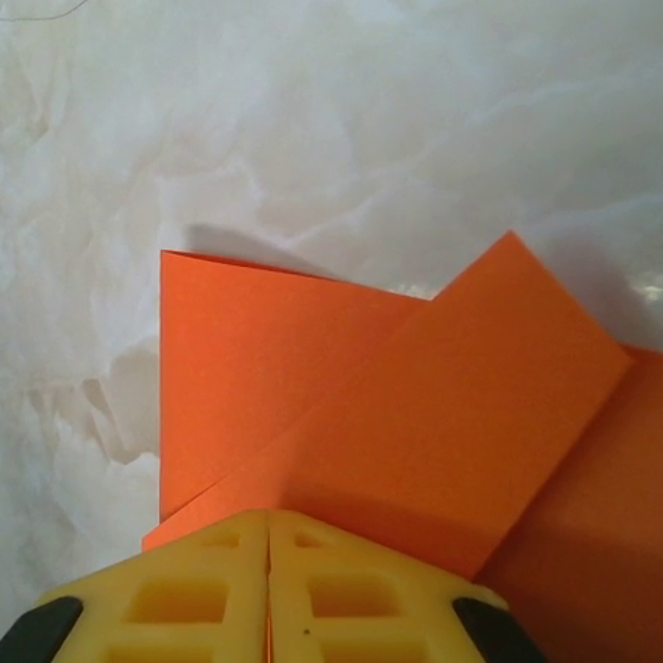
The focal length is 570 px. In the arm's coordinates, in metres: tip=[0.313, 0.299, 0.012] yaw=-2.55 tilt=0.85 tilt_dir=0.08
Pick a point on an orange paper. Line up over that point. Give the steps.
Orange paper: pixel (422, 455)
Spot straight below the gripper: (289, 530)
Error right in the image ≈ 0.028 m
Error up in the image ≈ 0.020 m
Image right, in the arm's axes = (cos(yaw), sin(yaw)) = (cos(-2.55), sin(-2.55)) = (-0.830, -0.558)
Image up, in the arm's axes = (-sin(yaw), cos(yaw)) = (0.558, -0.830)
Move = error right * image right + error up * image up = 0.028 * (-0.830, -0.558) + 0.020 * (0.558, -0.830) = (-0.012, -0.032) m
Goal = tip + move = (0.313, 0.299) + (-0.012, -0.032) = (0.301, 0.267) m
Distance to move = sqrt((-0.012)^2 + (-0.032)^2) = 0.034 m
Lined up before moving (within 0.02 m)? 0.034 >= 0.02, so no
